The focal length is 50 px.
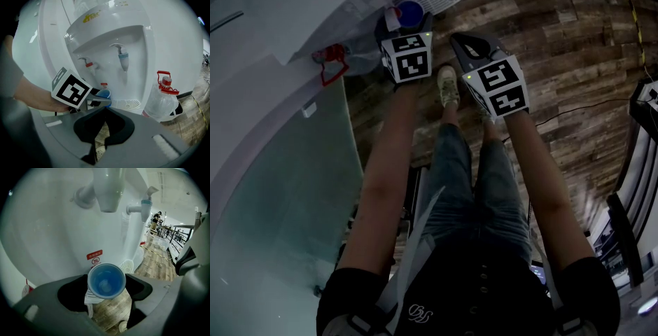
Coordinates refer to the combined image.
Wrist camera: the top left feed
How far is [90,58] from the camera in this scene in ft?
0.55

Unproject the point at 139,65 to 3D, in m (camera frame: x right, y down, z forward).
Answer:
(0.103, -0.054, 0.135)

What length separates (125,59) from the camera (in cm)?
10.3

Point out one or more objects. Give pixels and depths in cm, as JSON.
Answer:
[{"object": "blue tap", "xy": [122, 61], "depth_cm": 10.7}, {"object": "red tap", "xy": [87, 64], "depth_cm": 14.0}, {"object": "drip grille", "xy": [127, 104], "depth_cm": 22.4}]

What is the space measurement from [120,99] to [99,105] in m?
0.14

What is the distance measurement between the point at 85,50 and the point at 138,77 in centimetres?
21.0

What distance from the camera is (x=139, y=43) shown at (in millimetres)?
96

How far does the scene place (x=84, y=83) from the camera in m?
0.10

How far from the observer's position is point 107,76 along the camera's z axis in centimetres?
20.3

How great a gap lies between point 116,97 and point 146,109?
277 mm

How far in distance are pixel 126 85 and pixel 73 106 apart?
19.5cm

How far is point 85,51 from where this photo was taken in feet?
0.49

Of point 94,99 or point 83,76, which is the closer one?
point 94,99

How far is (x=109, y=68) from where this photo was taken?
7.03 inches

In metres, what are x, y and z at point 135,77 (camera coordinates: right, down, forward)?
(0.110, -0.020, 0.166)

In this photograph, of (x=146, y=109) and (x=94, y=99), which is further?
(x=146, y=109)

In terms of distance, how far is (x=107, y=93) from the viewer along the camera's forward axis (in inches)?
9.25

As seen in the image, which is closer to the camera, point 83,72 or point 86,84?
point 86,84
